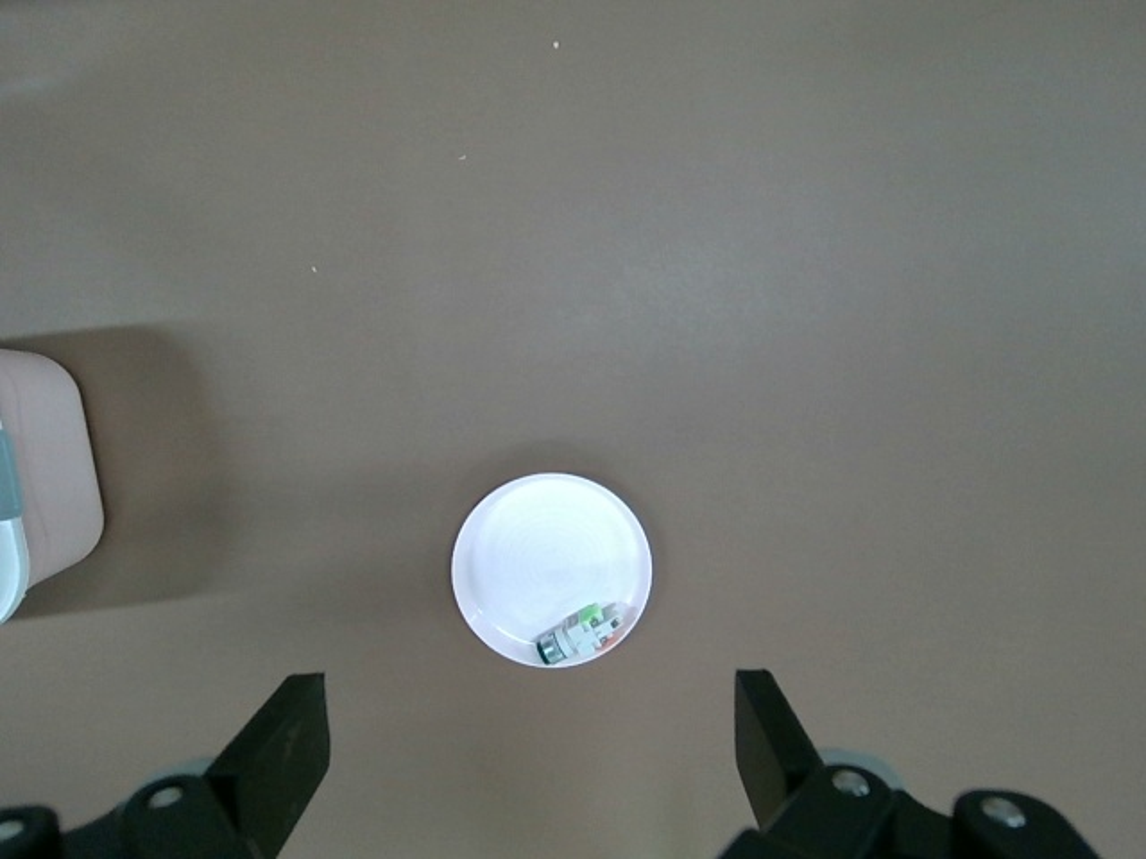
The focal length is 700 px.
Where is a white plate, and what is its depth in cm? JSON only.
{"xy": [554, 566], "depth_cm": 65.3}
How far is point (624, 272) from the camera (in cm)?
63.0
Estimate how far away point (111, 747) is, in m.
0.666
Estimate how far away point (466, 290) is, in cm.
62.8
